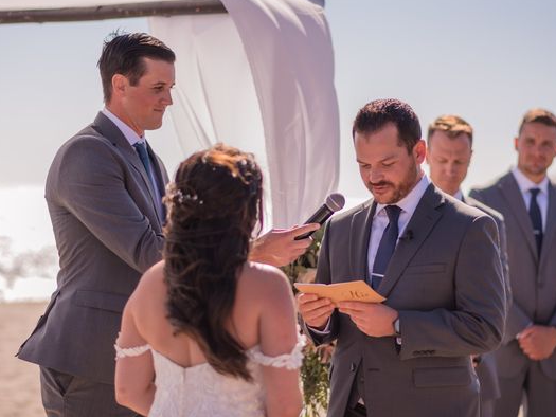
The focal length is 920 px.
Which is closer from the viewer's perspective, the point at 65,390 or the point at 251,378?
the point at 251,378

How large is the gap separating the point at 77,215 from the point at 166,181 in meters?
0.59

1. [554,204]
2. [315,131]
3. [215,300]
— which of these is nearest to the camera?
[215,300]

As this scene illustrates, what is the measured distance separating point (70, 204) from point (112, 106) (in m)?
0.48

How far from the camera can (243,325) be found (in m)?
2.50

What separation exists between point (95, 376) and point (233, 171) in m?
1.40

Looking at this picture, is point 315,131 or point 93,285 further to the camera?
point 315,131

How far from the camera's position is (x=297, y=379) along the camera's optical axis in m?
2.58

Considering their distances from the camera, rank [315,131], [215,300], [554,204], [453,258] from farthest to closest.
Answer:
[554,204] → [315,131] → [453,258] → [215,300]

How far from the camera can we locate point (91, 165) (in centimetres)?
355

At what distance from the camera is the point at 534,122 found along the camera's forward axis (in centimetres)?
577

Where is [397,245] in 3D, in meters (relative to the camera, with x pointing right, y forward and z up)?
(0.42, 3.25, -0.13)

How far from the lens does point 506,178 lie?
5724 mm

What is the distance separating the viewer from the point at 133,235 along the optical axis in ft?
11.3

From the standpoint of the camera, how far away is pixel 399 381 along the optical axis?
3212 mm

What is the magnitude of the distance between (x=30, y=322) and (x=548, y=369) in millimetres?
14160

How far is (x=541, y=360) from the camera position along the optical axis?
544cm

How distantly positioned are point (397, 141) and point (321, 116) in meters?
1.38

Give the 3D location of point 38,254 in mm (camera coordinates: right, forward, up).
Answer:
(-11053, 42194, -2127)

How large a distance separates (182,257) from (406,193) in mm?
1117

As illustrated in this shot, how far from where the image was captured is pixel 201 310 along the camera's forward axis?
2474 millimetres

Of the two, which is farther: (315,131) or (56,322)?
(315,131)

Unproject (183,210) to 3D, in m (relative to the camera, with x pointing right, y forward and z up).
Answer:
(-0.26, 2.51, 0.00)
